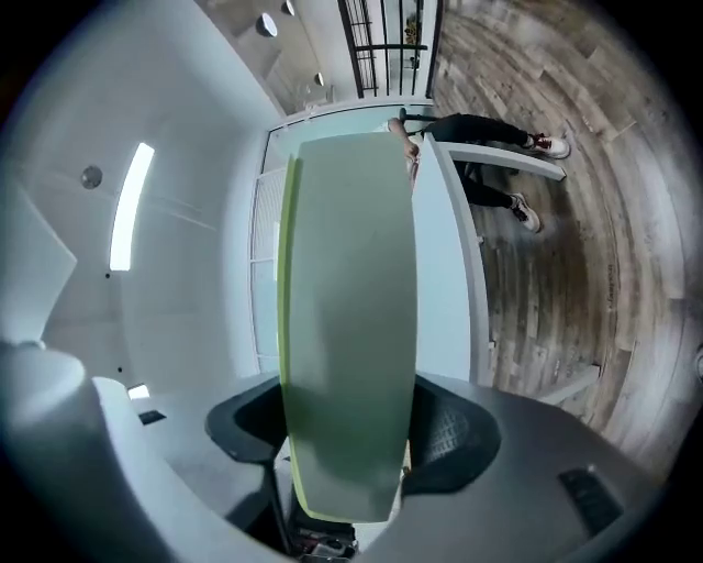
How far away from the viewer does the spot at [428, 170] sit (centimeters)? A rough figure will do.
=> 49 cm
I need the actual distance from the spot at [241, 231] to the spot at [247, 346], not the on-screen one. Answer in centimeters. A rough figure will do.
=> 132 cm
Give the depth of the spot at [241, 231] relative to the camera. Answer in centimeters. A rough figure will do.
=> 166 cm
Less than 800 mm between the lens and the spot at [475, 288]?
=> Yes
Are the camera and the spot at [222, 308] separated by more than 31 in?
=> Yes
